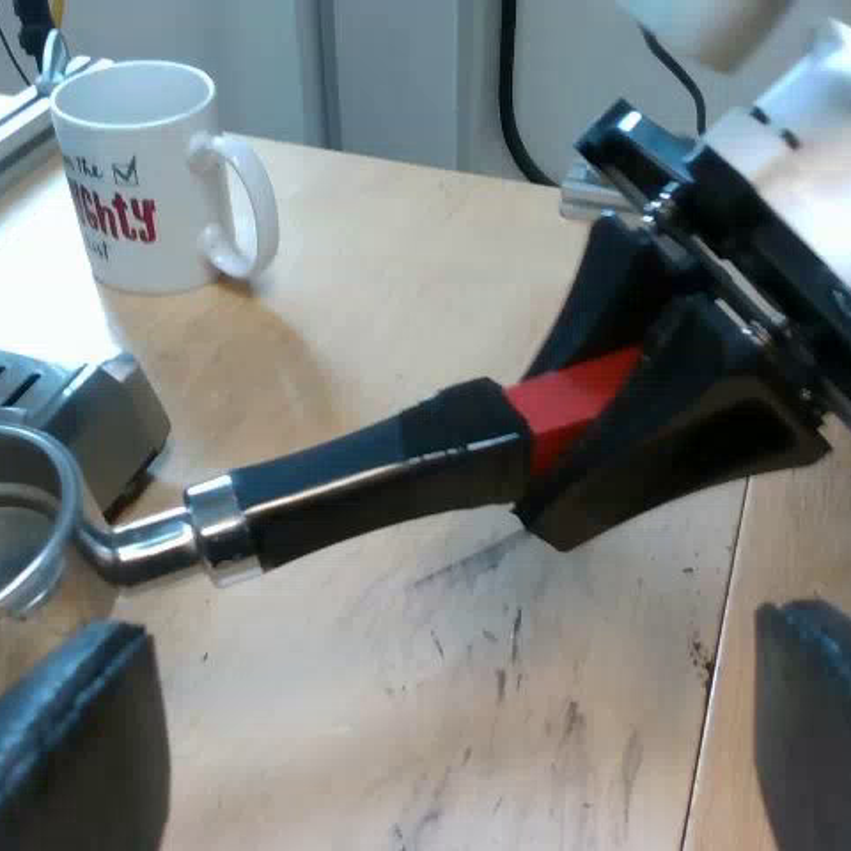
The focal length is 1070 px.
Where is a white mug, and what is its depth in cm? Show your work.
Pixel: (142, 146)
Opposite edges: (139, 61), (195, 287)
Span in the image = √((195 - 139)² + (287 - 61)²) = 233 px
Real span ≈ 12.0 cm
Distance = focal length × real span / span in the image = 1070 × 12.0 / 233 = 55.1 cm
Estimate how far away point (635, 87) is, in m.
1.40
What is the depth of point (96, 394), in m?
0.42
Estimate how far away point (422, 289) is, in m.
0.58
